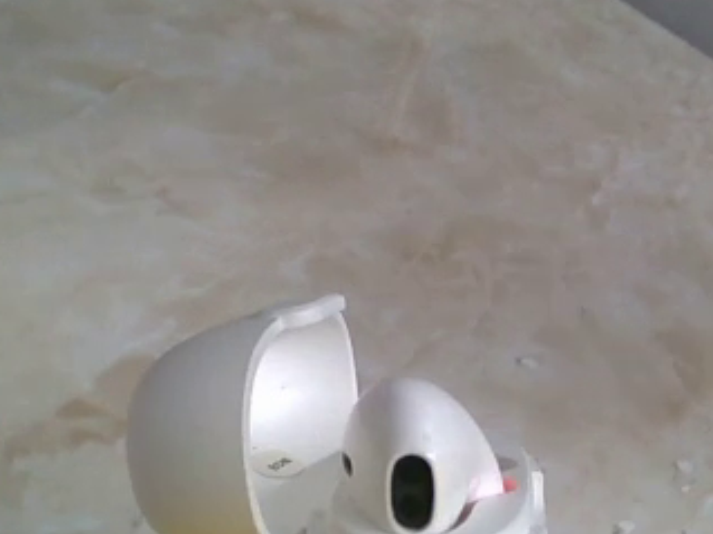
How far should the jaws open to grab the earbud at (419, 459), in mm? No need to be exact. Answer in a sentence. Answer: The span of the earbud at (419, 459) from edge to edge is 12 mm.
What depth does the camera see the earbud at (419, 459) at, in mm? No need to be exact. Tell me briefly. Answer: The depth at the earbud at (419, 459) is 71 mm.
